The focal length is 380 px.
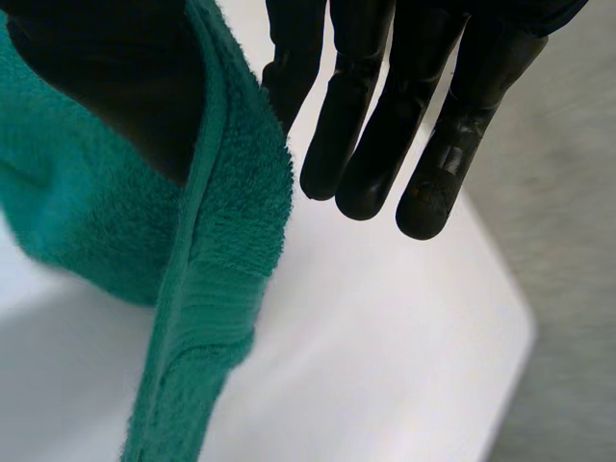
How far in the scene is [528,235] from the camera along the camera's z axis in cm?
63.3

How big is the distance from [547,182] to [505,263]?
159 millimetres

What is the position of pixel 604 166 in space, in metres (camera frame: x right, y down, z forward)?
(0.429, -0.088, 0.537)

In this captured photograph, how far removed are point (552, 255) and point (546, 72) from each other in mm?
287

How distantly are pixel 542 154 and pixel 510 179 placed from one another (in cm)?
6.0

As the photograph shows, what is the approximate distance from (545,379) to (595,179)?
1.254 ft

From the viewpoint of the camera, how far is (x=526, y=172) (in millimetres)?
605

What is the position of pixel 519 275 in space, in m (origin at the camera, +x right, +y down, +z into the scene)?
(0.378, 0.084, 0.665)

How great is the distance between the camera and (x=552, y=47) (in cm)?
53.0

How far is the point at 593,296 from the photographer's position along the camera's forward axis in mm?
601

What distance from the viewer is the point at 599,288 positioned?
1.940 feet

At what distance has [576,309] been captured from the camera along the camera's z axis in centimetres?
62.3

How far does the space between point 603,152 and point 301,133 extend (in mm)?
430

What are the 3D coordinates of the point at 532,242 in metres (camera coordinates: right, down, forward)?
(0.383, 0.024, 0.633)

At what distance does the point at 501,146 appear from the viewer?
0.616m

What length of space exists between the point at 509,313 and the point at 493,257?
95 mm

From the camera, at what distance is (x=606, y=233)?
56.1cm

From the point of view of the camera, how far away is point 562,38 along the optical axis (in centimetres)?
52.0
